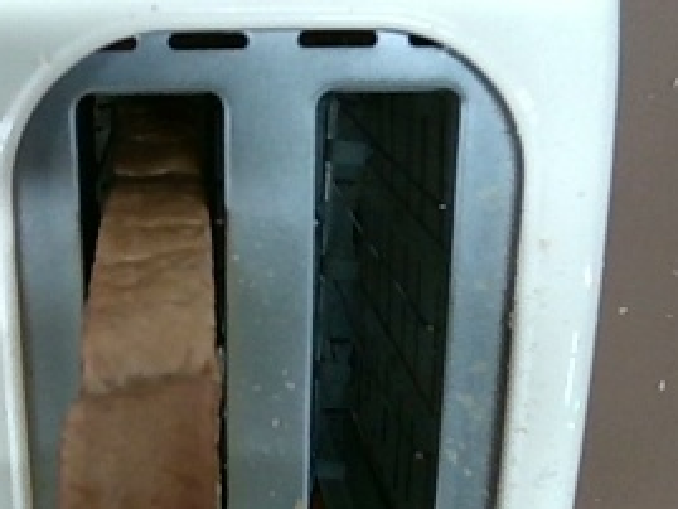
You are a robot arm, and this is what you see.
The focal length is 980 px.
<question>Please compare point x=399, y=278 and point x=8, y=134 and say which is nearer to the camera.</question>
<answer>point x=8, y=134</answer>
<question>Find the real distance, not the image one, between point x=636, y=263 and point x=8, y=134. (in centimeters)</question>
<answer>26.8 centimetres</answer>
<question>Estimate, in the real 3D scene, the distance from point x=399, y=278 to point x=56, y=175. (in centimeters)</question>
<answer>7.7 centimetres</answer>
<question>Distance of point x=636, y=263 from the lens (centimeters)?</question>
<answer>36.9 centimetres</answer>
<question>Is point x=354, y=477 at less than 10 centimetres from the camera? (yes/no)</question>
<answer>no</answer>
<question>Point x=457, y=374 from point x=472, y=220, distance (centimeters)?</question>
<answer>3.1 centimetres</answer>
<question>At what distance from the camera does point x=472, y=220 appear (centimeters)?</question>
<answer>18.0 centimetres</answer>
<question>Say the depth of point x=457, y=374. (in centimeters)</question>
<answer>19.0 centimetres</answer>
